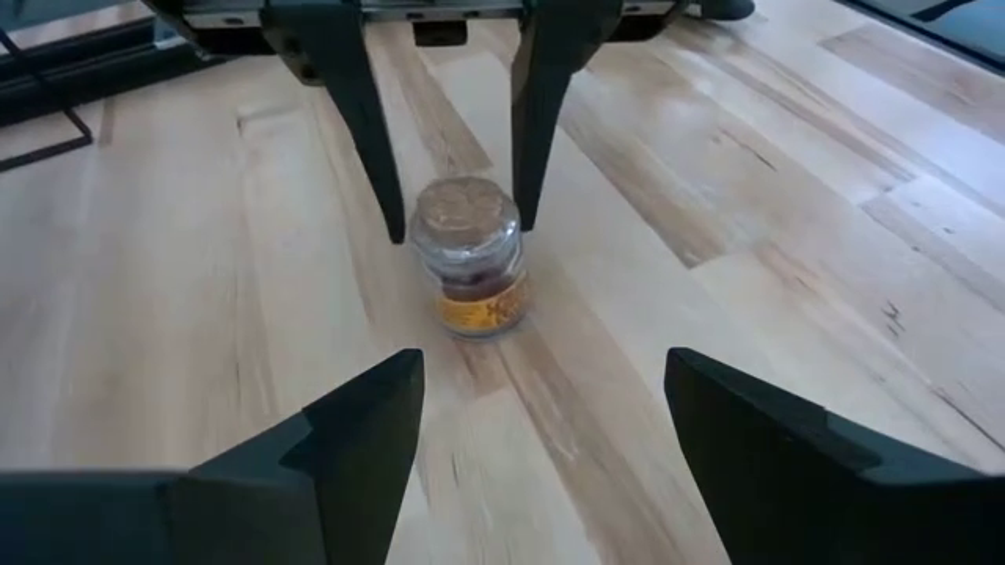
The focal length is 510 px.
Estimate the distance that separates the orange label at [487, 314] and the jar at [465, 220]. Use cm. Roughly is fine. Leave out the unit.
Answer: 4
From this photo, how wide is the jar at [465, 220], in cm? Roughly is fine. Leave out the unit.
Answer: 3
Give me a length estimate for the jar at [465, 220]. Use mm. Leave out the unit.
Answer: 62
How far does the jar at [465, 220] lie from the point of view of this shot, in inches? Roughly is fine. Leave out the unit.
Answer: 7
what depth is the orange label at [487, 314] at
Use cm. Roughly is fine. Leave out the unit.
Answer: 20
